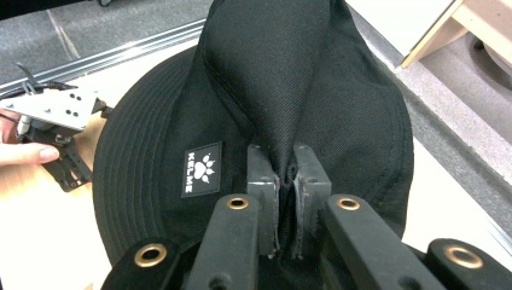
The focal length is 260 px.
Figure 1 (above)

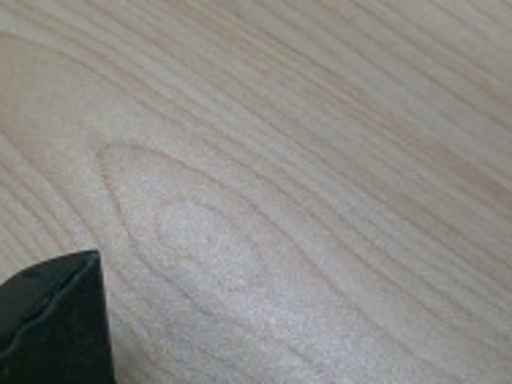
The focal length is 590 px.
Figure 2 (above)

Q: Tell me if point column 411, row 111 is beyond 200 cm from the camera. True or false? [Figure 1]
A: False
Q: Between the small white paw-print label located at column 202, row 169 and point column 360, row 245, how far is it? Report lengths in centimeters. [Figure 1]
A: 10.2 cm
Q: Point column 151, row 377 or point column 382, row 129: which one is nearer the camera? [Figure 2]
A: Point column 151, row 377
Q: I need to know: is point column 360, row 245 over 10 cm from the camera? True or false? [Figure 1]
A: False
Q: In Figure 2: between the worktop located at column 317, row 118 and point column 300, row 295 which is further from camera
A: The worktop located at column 317, row 118
